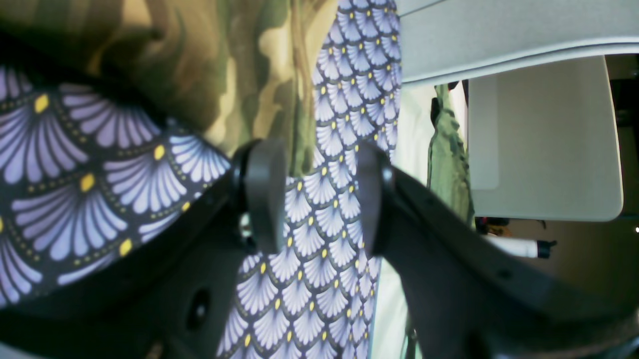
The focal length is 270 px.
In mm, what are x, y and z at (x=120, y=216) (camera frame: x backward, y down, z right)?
(-101, 13, -74)

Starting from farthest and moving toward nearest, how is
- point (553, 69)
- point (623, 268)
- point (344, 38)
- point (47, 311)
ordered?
1. point (623, 268)
2. point (553, 69)
3. point (344, 38)
4. point (47, 311)

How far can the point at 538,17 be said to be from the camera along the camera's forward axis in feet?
0.925

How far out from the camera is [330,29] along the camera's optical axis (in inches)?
9.15

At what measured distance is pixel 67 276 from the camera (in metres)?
0.087

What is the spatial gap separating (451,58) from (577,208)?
0.941 m

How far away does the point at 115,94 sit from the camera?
10.1cm

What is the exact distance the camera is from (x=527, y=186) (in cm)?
99.5

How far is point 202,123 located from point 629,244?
370.9cm

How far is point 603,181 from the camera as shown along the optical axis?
872 millimetres

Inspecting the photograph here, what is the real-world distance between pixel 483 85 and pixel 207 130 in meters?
1.328

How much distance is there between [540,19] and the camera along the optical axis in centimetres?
28.0

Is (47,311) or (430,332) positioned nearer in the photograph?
(47,311)

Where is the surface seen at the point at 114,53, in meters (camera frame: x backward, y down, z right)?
(-0.087, -0.041, -0.066)

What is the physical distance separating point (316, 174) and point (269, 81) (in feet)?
0.276

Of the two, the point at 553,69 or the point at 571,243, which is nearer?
the point at 553,69

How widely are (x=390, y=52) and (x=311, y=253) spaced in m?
0.224

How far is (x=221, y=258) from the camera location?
0.080m

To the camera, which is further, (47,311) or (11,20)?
(11,20)

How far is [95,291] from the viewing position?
0.050 m

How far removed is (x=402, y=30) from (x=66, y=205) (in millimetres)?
401

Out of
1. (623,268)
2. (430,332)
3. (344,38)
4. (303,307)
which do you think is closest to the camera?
(430,332)

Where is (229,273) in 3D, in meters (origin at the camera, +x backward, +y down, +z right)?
(-0.087, 0.030, -0.029)
